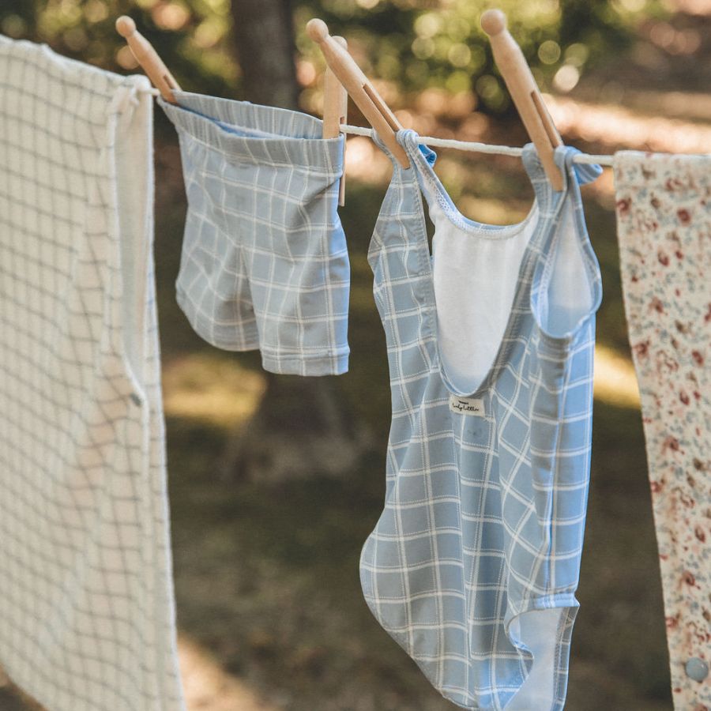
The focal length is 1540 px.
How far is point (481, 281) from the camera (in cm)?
95.5
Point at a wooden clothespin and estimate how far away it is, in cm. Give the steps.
Location: (524, 93)
Opposite edges: (490, 9), (562, 188)
Span in the image = √((562 - 490)² + (188 - 9)²) = 193 px
Physical span ≈ 10.8 cm
Distance from the camera = focal length × physical span / span in the image = 1540 × 10.8 / 193 = 86.2 cm
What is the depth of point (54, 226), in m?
1.21
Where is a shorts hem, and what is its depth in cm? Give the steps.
Location: (307, 363)
Opposite edges: (261, 364), (347, 363)
Span in the image = √((347 - 261)² + (364 - 363)²) = 86 px
Physical span ≈ 5.9 cm
Distance from the camera = focal length × physical span / span in the image = 1540 × 5.9 / 86 = 105.7 cm
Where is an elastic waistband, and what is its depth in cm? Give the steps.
Location: (256, 133)
Opposite edges: (158, 101), (341, 156)
Span in the image = √((341 - 158)² + (156 - 101)²) = 191 px
Physical span ≈ 13.1 cm
Distance from the camera = focal length × physical span / span in the image = 1540 × 13.1 / 191 = 105.6 cm
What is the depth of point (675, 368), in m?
0.88
